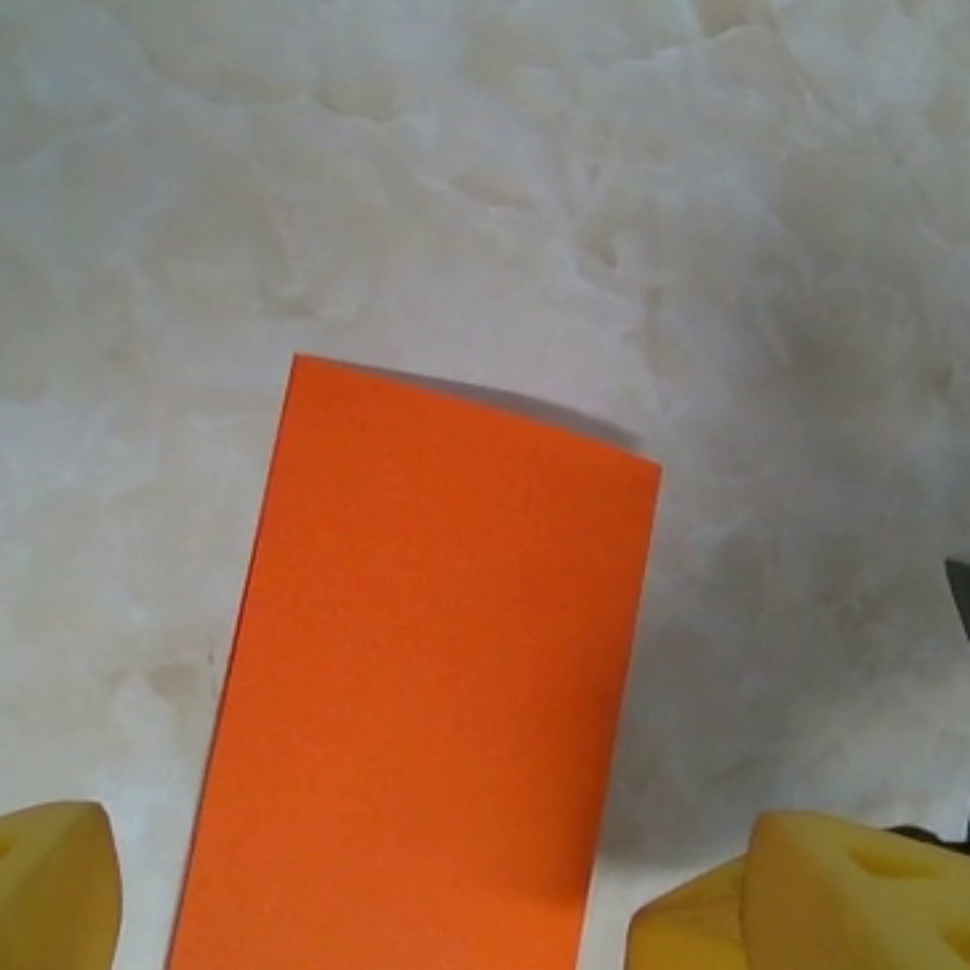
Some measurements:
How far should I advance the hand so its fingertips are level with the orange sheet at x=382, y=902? I'd say 9.0 centimeters.
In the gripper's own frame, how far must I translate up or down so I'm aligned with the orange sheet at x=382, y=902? Move the gripper 10.5 centimeters down.
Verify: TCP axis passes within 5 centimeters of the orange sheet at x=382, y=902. No
